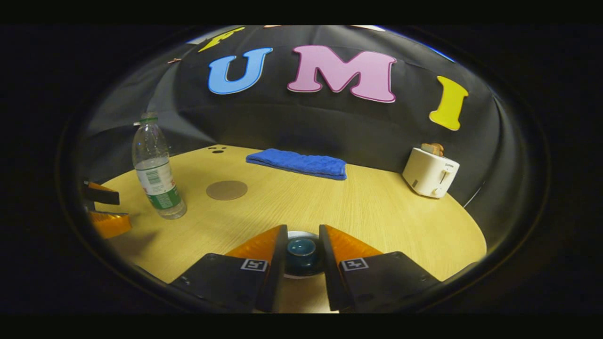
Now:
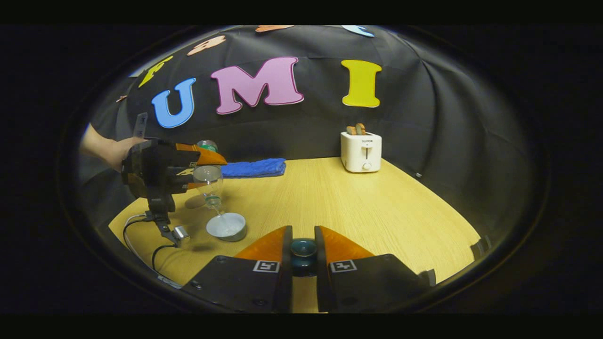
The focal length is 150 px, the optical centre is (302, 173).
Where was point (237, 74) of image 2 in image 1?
[326, 54]
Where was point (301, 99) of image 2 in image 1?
[392, 100]
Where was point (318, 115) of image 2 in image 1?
[401, 123]
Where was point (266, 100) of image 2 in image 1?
[354, 89]
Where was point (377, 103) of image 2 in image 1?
[457, 127]
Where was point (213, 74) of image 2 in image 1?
[296, 48]
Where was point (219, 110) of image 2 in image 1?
[291, 86]
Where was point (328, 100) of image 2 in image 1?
[415, 110]
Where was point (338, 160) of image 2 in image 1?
[400, 177]
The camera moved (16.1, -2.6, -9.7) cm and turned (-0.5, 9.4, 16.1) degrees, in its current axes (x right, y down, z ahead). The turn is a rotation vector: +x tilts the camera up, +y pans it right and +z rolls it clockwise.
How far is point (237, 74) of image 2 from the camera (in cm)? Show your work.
Same point in image 1: (326, 54)
Lens distortion: too large to triangulate
Depth ≈ 47.7 cm
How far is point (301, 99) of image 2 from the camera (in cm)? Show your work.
Same point in image 1: (392, 100)
Lens distortion: too large to triangulate
Depth ≈ 56.4 cm
